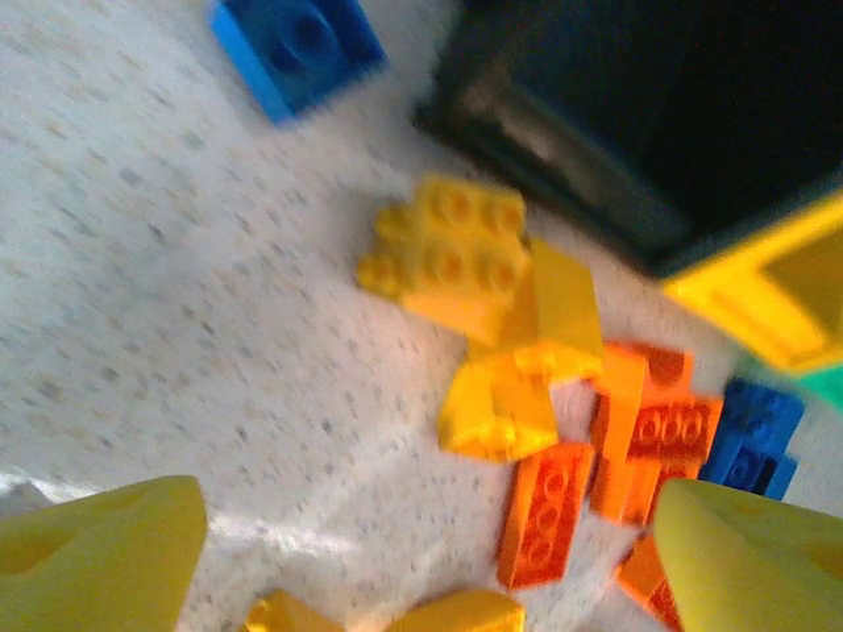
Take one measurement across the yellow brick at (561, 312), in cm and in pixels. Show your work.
Actual span ≈ 4.2 cm
Edge pixels: (525, 372), (587, 270)
Span in pixels = √((587 − 525)² + (372 − 270)²) = 119 px
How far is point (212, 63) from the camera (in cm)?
13.7
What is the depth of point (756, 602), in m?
0.064
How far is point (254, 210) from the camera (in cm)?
14.9
